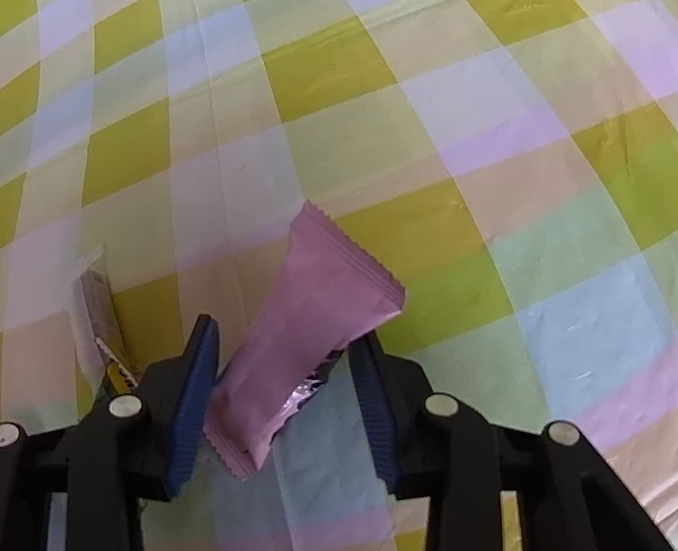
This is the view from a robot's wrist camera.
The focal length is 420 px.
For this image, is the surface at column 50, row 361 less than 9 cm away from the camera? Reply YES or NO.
NO
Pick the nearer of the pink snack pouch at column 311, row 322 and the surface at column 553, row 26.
The pink snack pouch at column 311, row 322
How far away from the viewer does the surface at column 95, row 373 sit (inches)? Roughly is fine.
Approximately 5 in
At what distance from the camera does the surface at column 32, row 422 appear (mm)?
Approximately 145 mm
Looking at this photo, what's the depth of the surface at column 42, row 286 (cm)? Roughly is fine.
Approximately 17 cm
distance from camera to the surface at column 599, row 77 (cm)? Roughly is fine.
Approximately 15 cm
